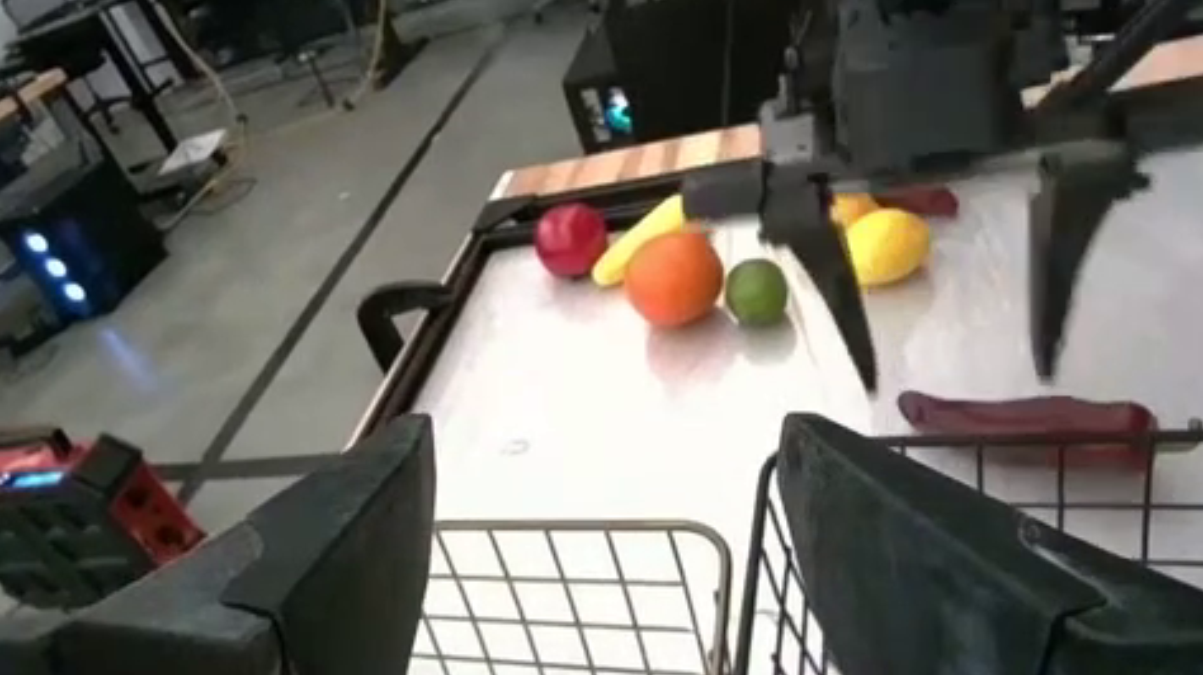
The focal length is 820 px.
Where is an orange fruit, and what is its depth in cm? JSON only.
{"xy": [671, 280], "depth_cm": 61.9}
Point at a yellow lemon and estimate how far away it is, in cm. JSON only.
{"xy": [887, 239], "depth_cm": 59.5}
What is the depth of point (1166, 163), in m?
0.623
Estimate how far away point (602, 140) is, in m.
2.419
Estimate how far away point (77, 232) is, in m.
3.326
